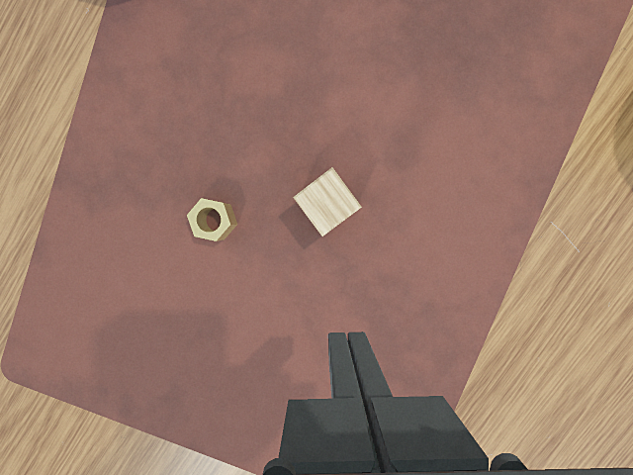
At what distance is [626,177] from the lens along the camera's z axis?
0.538ft

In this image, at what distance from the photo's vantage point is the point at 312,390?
17.9 cm

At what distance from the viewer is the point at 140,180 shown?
0.565ft

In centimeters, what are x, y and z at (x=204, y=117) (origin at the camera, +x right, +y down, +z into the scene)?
(-7.8, -8.4, 16.8)

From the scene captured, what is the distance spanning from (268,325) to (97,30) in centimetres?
23.8

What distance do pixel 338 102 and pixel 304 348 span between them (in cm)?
17.6

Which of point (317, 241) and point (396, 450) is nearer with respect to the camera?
point (396, 450)

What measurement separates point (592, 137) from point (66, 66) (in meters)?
0.365

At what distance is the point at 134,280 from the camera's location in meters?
0.177

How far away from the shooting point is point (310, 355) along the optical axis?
0.581 feet

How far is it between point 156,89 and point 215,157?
61mm

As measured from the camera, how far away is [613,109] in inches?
6.36

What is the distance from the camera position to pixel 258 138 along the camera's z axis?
16.8 cm

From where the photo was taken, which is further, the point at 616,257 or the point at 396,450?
the point at 616,257

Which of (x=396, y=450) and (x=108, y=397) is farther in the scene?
(x=108, y=397)

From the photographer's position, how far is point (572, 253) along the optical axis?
16.8cm

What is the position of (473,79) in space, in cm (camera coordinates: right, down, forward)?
(10.5, -10.6, 16.2)
